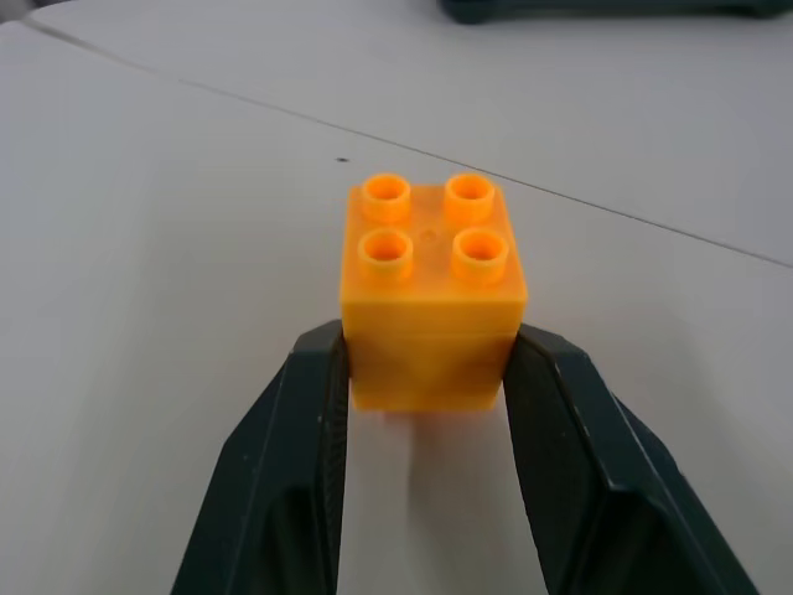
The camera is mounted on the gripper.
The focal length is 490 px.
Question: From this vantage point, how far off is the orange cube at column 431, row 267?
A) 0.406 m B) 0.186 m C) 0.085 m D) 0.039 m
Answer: C)

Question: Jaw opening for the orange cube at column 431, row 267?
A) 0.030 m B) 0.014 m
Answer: A)

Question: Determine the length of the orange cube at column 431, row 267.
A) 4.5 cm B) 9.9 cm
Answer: A)

